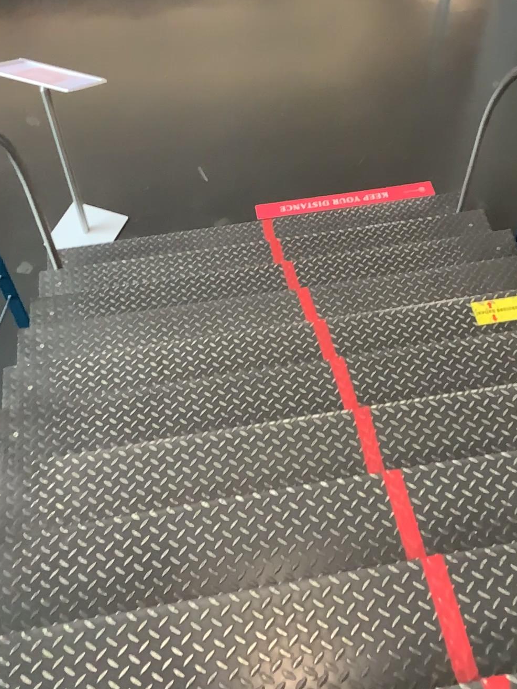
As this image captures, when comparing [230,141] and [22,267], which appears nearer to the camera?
[22,267]

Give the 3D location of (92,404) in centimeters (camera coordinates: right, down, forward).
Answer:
(-53, 19, 270)

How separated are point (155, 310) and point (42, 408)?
0.78m

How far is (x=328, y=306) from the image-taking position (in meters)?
3.18

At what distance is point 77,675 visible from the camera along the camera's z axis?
173cm

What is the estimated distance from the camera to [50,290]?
374 cm

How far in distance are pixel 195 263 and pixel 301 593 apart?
7.23 feet

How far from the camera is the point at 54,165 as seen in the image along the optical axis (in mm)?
4721

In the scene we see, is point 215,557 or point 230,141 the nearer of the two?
point 215,557

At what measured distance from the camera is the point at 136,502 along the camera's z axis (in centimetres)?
221

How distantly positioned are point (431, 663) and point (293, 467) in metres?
0.74

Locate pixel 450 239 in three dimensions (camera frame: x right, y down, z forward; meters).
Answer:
(0.88, -0.48, 3.80)

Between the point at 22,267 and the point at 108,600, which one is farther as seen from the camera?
the point at 22,267

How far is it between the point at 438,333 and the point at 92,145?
2702mm

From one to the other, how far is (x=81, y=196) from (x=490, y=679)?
369 cm

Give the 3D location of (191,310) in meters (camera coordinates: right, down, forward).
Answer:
(-0.27, -0.14, 3.32)

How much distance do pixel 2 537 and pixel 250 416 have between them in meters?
0.80

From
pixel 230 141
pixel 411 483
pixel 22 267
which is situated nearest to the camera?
pixel 411 483

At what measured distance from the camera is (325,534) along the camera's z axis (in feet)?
6.70

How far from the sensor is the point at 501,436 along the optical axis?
7.57 feet

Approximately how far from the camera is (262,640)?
5.73 feet

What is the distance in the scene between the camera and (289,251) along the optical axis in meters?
3.85

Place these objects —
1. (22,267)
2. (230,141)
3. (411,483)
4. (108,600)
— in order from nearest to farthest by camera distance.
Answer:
(108,600), (411,483), (22,267), (230,141)
